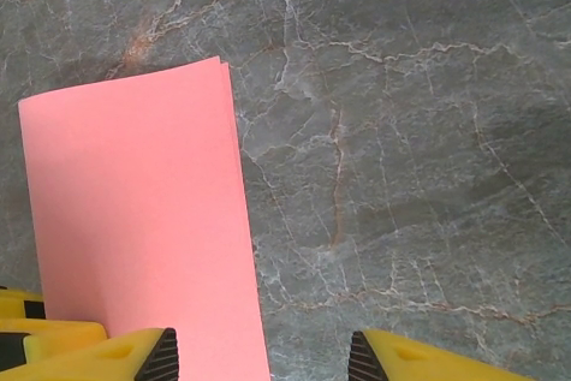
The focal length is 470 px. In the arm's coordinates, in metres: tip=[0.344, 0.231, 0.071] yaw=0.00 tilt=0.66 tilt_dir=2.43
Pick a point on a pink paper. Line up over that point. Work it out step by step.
Pink paper: pixel (143, 242)
Where the gripper would land: (355, 283)
Error right in the picture ≈ -0.080 m
Error up in the picture ≈ 0.006 m
Picture right, in the arm's axes = (cos(yaw), sin(yaw)) = (cos(0.00), sin(0.00)) = (1.000, 0.000)
Picture up, in the arm's axes = (-sin(yaw), cos(yaw)) = (0.000, 1.000)
Move = error right × picture right + error up × picture up = -0.080 × (1.000, 0.000) + 0.006 × (0.000, 1.000) = (-0.080, 0.006) m
New position = tip + move = (0.344, 0.231) + (-0.080, 0.006) = (0.264, 0.237) m
Length of the move = √((-0.080)² + 0.006²) = 0.080 m
Already lined up (within 0.02 m)? 0.080 ≥ 0.02, so no
